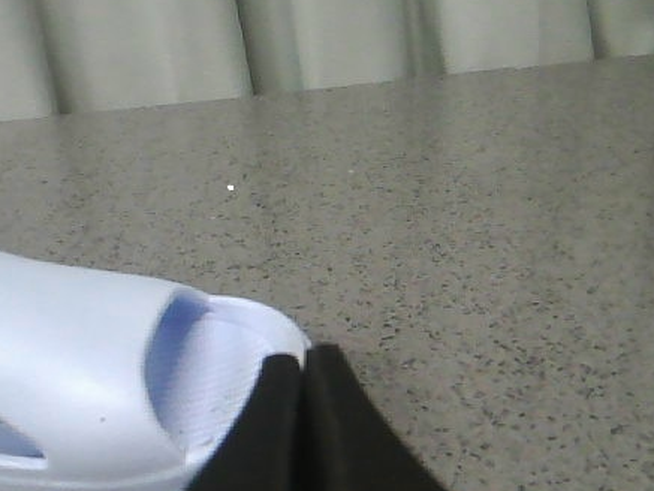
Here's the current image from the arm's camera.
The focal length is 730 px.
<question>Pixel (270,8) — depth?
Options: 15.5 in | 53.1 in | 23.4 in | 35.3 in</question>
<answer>23.4 in</answer>
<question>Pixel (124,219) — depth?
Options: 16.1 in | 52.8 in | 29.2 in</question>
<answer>16.1 in</answer>
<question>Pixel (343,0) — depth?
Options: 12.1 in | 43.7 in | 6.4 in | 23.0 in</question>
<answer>23.0 in</answer>
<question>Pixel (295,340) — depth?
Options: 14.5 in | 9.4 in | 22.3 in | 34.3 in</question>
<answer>9.4 in</answer>
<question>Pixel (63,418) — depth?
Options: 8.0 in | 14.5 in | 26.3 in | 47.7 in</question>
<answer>8.0 in</answer>
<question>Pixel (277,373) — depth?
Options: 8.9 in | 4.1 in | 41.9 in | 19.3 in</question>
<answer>4.1 in</answer>
